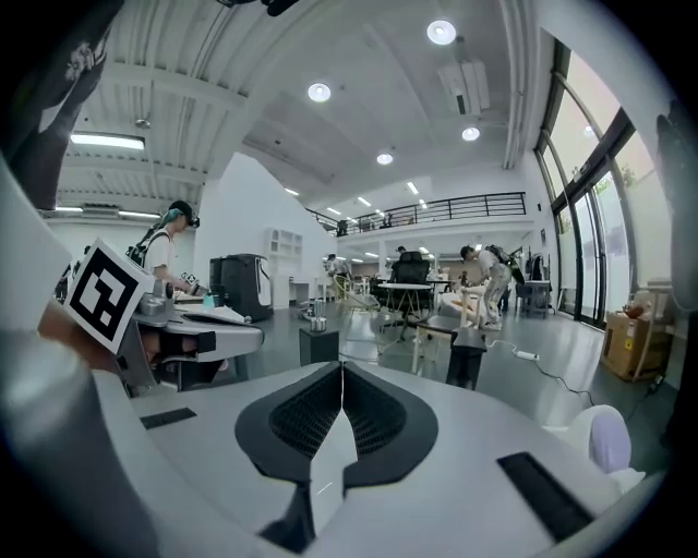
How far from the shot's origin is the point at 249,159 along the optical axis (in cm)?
294.2

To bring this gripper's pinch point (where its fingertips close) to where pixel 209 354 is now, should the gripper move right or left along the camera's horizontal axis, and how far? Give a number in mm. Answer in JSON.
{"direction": "left", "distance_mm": 113}

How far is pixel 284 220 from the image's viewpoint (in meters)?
3.824

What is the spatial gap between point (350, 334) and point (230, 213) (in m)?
3.121

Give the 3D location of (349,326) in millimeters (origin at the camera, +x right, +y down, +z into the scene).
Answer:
(54, 685, 2482)

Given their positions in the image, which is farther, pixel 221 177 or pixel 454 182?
pixel 454 182

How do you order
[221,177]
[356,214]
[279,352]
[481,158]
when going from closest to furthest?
1. [279,352]
2. [221,177]
3. [481,158]
4. [356,214]

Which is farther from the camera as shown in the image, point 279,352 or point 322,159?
point 322,159

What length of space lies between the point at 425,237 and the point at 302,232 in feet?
12.543

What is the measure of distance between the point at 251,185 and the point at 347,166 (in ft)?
11.851

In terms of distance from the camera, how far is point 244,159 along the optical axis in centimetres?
284.7

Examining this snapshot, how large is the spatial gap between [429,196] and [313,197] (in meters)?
4.476

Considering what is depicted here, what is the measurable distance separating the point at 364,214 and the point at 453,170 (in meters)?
3.554

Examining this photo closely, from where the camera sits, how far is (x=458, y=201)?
4.283 metres

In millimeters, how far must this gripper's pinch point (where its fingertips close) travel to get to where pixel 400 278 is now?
2307

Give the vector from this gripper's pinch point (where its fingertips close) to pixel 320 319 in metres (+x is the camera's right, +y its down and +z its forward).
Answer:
(-0.045, 0.025, 0.222)

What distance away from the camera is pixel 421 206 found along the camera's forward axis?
497.8 cm

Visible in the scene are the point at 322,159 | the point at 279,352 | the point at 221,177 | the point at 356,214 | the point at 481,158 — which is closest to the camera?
the point at 279,352

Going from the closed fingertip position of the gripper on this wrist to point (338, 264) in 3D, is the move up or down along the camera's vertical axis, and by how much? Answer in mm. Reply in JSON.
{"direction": "up", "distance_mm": 560}

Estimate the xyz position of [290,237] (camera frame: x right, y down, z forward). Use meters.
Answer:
(-1.391, -1.125, 3.976)

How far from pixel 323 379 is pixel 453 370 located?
0.179 m

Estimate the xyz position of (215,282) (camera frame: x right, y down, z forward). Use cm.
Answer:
(-214.1, 1.7, 231.1)

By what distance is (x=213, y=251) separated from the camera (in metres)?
2.444

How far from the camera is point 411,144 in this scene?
387.7cm

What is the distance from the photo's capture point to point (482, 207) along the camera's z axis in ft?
12.640

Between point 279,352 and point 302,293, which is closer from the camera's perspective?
point 279,352

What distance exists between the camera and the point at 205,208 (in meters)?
2.257
